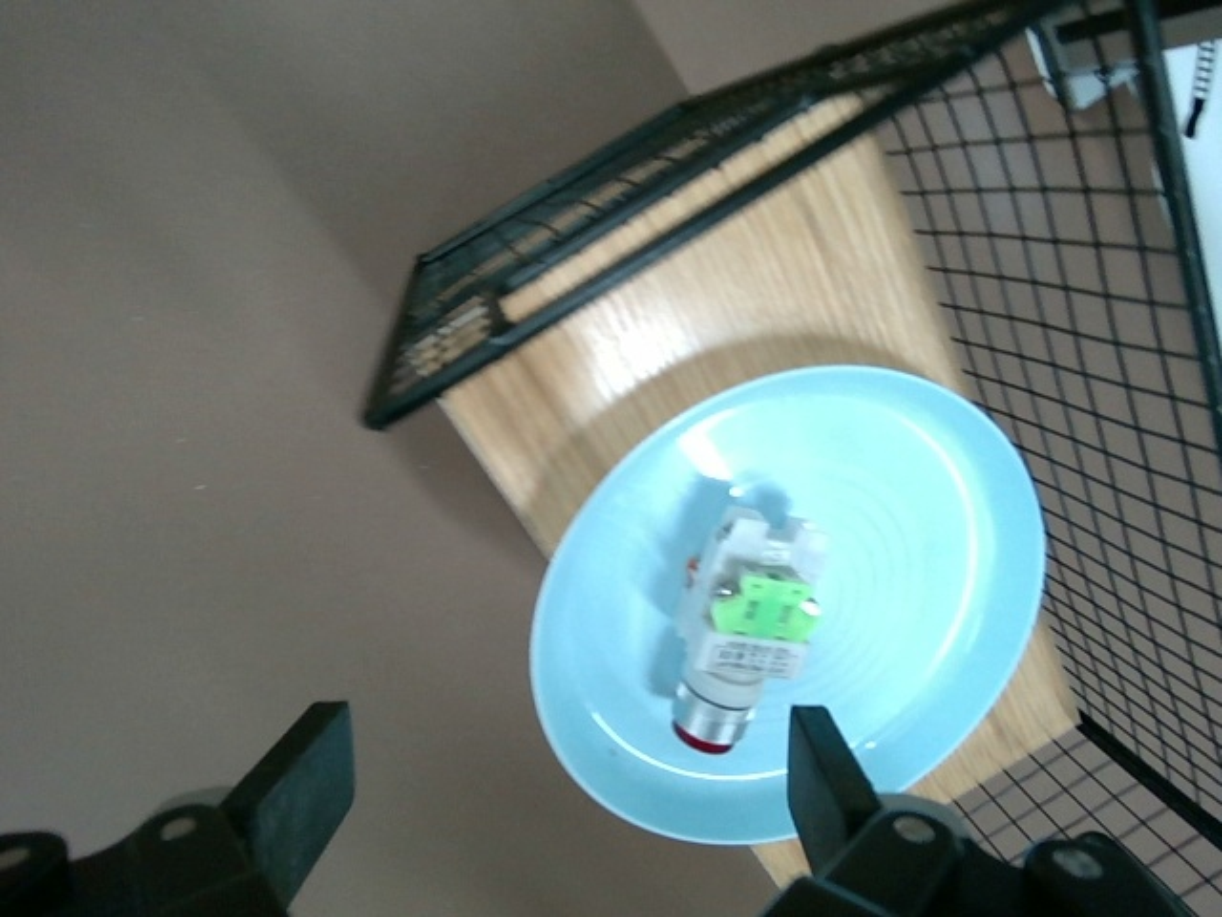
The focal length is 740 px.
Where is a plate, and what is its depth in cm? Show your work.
Location: (919, 491)
Edges: (538, 707), (1036, 497)
Size in the image = √((1036 − 538)² + (707 − 497)²) = 540 px
Actual size ≈ 18.2 cm
Depth = focal length × actual size / size in the image = 740 × 18.2 / 540 = 24.9 cm
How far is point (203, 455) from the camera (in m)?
0.364
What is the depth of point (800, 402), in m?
0.235
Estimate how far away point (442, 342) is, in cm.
17.5
